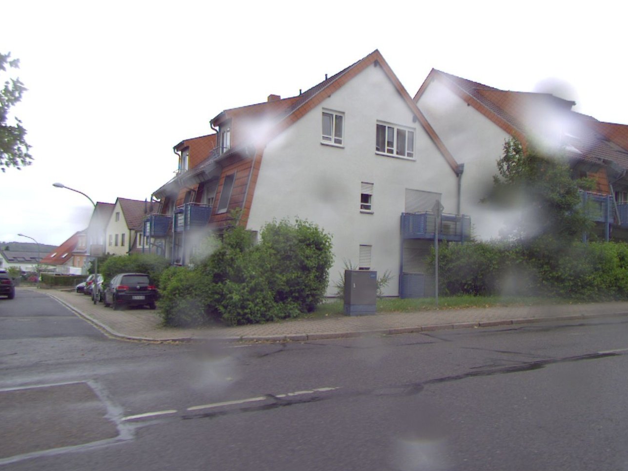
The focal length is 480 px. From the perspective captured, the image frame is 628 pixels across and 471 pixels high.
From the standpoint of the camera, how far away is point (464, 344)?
8457 millimetres

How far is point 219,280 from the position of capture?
11.8 m

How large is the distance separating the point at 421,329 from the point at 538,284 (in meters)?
9.35

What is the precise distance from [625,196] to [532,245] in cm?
1268

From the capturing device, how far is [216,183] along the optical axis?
2229cm

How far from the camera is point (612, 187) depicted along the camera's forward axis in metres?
26.9

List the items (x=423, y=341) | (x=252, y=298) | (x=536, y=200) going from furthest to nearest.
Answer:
(x=536, y=200) > (x=252, y=298) > (x=423, y=341)

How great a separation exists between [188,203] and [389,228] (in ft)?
31.0

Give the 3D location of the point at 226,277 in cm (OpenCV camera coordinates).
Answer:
(-214, 98, 1159)

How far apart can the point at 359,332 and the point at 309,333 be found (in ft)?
3.69

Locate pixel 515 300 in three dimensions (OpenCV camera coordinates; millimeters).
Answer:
(6364, 1987, 15542)

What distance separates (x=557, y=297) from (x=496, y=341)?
9.41 metres

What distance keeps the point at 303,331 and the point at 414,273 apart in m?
13.9

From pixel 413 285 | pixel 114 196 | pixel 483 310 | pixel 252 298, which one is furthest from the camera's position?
pixel 114 196

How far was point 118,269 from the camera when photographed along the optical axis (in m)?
23.8

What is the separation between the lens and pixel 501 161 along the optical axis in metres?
23.1

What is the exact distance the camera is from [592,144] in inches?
1045

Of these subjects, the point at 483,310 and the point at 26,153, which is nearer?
the point at 26,153

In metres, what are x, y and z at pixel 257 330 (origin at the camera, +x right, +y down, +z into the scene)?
(-1.16, 1.84, 9.69)

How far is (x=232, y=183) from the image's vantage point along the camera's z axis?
20639 mm

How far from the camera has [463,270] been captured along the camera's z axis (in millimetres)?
19498

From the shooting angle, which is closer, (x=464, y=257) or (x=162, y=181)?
(x=464, y=257)

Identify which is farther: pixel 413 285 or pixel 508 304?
pixel 413 285
